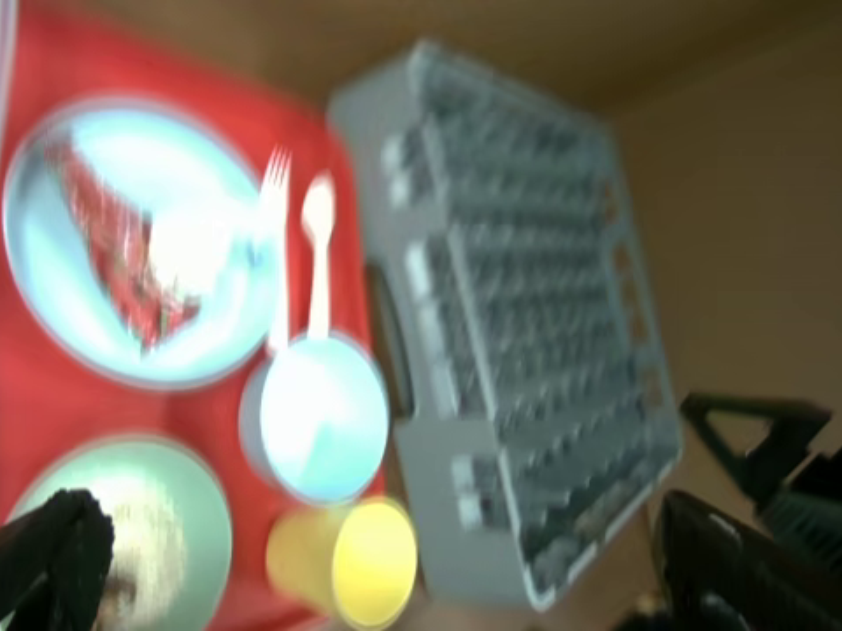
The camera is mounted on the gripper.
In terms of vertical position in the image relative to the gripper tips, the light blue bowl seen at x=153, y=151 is further up.
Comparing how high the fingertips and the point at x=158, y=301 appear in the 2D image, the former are lower.
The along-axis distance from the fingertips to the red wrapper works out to 259 mm.
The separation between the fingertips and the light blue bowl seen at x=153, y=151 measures 361 mm.
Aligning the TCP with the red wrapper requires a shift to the left.
